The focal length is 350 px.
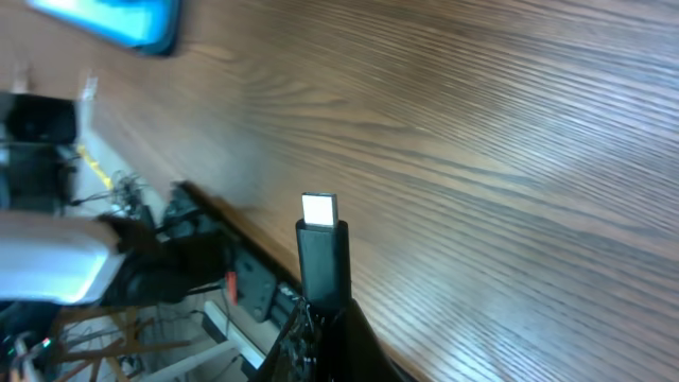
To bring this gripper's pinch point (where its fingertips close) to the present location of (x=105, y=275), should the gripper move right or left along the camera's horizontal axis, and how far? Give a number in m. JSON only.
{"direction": "left", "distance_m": 0.198}

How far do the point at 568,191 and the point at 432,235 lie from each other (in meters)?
0.105

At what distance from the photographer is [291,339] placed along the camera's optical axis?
6.8 centimetres

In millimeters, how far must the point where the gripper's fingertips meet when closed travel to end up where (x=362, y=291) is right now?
257

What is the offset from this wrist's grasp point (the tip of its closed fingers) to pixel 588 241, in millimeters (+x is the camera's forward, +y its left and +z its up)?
(133, -169, 0)

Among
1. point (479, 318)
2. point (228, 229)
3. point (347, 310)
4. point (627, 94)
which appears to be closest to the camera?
point (347, 310)

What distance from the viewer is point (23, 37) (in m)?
0.624

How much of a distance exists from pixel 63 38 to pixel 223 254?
0.601m

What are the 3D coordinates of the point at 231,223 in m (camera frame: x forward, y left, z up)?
(0.451, 0.137, -0.044)

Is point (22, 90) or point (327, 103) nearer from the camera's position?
point (327, 103)

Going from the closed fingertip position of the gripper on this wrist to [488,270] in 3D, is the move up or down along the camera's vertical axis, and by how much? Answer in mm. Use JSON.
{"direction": "down", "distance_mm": 28}

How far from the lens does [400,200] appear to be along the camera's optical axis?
0.310m

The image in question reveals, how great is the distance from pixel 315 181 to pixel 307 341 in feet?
0.998

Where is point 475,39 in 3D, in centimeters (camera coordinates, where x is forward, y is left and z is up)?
(26.2, -10.7, 11.5)

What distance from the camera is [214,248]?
15.73 inches

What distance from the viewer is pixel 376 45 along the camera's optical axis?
0.313m

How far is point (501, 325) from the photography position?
0.870 ft

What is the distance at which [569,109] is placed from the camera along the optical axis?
23.0cm

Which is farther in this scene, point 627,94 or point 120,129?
point 120,129

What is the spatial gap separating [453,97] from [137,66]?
1.863 ft

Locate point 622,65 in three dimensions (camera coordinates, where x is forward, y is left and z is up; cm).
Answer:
(21.2, -17.7, 7.7)

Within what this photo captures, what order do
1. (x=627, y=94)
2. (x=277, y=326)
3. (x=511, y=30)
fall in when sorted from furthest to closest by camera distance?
(x=277, y=326) → (x=511, y=30) → (x=627, y=94)

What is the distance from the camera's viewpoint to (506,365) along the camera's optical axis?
0.265 metres

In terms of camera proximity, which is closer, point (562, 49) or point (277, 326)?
point (562, 49)

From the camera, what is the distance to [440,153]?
0.285m

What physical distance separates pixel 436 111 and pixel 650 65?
133 mm

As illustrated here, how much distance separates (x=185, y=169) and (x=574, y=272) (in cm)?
50.0
